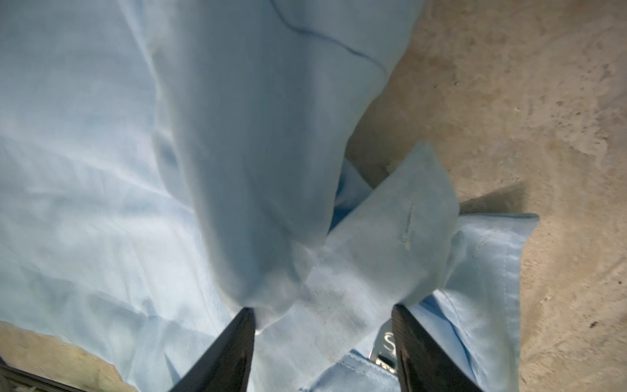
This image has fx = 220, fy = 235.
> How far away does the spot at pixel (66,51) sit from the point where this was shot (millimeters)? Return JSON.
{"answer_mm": 117}
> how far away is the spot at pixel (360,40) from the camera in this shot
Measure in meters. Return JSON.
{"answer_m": 0.089}
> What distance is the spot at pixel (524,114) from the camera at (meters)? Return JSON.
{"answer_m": 0.093}
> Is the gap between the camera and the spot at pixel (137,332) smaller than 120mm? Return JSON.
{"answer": false}
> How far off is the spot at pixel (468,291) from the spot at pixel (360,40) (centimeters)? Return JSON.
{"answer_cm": 12.1}
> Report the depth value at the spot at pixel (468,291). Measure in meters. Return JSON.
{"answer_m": 0.110}
